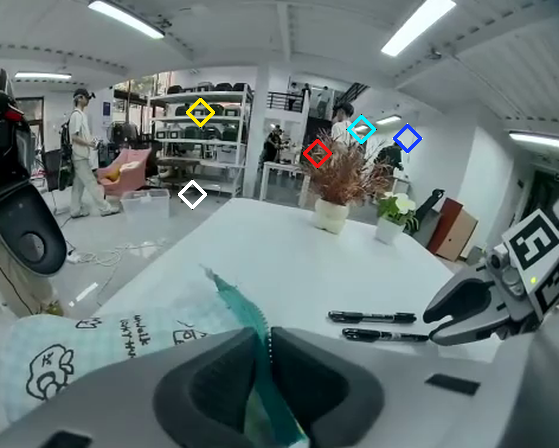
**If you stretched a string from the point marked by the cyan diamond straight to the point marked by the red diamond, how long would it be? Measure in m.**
about 6.41m

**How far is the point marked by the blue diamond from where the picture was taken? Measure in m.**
about 3.90m

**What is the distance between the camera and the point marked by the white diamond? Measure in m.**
about 3.01m

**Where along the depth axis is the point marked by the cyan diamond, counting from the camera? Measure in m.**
about 5.47m

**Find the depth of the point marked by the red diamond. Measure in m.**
about 0.44m

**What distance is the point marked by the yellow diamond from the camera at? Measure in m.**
about 2.82m

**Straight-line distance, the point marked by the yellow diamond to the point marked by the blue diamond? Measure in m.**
about 4.74m

